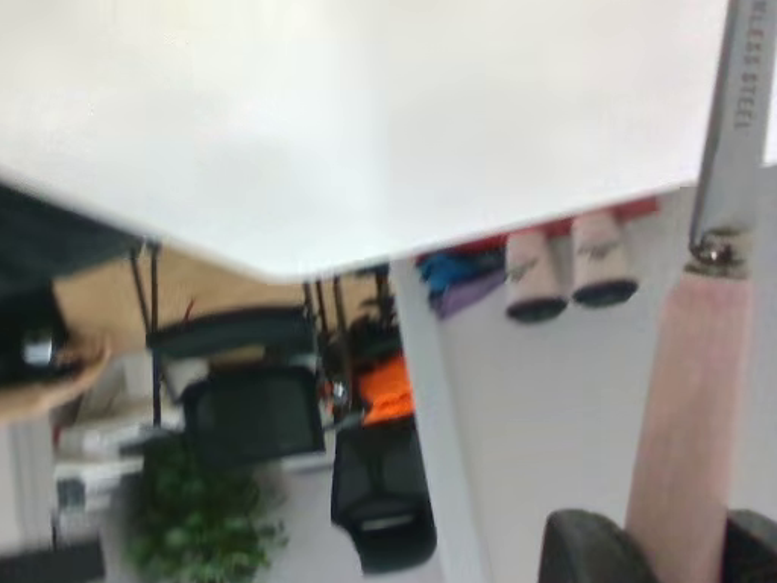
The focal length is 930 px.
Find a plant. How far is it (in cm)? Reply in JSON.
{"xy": [202, 530], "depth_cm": 314.6}
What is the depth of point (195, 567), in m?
3.127
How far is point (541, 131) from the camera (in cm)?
41.0
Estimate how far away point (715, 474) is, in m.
0.103
